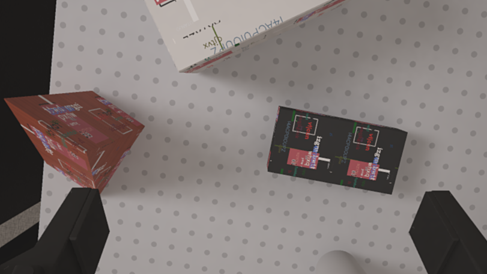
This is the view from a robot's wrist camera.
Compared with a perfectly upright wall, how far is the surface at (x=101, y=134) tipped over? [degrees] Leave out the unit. 0
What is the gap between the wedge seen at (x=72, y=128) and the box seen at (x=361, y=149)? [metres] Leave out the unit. 0.113
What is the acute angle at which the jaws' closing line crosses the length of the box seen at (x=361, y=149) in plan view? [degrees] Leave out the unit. 10
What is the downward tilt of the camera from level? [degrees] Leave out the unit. 81
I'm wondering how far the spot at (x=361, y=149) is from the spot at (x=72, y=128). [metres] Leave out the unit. 0.218
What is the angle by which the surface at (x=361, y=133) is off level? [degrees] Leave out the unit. 0
